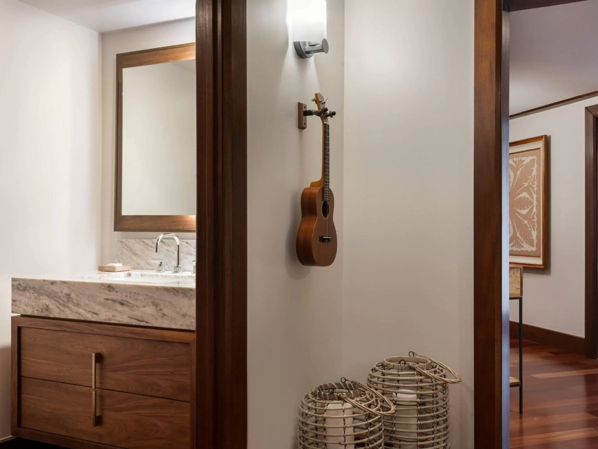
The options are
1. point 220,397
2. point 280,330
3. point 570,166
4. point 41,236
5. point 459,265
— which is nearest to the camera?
point 220,397

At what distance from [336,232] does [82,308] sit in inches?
44.6

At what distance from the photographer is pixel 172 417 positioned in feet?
6.96

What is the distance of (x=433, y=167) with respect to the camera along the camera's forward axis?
2351 millimetres

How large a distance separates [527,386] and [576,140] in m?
2.35

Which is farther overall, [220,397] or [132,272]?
[132,272]

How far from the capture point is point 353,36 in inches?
97.7

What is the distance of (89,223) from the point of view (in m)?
3.09

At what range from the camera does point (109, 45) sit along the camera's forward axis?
3125 mm

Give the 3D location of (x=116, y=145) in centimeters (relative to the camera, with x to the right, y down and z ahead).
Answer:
(-104, -45, 309)

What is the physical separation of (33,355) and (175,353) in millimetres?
800

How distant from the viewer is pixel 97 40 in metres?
3.13

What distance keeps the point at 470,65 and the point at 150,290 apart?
1621 mm

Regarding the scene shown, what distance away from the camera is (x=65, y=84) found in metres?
2.97

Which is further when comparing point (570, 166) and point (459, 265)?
point (570, 166)

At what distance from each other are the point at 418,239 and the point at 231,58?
1211 millimetres

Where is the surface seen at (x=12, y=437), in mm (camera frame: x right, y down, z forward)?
(-1383, 1026, 2613)

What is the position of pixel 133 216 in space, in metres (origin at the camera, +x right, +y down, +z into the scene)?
(-0.93, -0.04, 3.04)

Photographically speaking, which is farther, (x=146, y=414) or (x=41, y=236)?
(x=41, y=236)

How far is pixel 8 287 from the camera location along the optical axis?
2.69m

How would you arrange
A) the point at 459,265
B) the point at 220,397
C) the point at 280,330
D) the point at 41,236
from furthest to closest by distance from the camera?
the point at 41,236, the point at 459,265, the point at 280,330, the point at 220,397

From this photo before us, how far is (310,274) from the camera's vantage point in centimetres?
214

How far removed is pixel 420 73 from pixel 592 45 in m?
1.88
